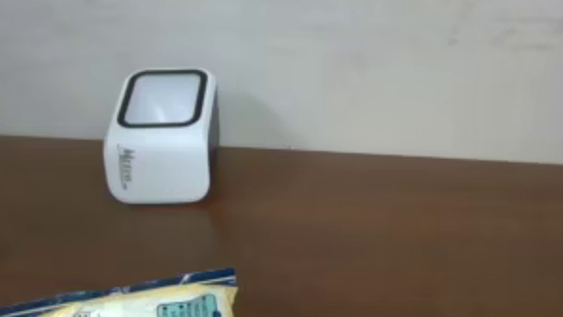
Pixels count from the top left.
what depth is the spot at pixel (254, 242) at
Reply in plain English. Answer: 484 mm or so.
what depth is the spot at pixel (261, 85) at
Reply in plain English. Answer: 634 mm or so.
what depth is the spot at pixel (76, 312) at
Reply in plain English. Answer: 339 mm or so.
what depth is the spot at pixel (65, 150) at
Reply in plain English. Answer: 681 mm or so.
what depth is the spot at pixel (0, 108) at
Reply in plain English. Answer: 720 mm or so.
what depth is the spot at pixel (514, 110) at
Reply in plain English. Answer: 580 mm or so.
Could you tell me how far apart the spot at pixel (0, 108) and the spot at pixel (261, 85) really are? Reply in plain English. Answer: Around 309 mm, point to point.
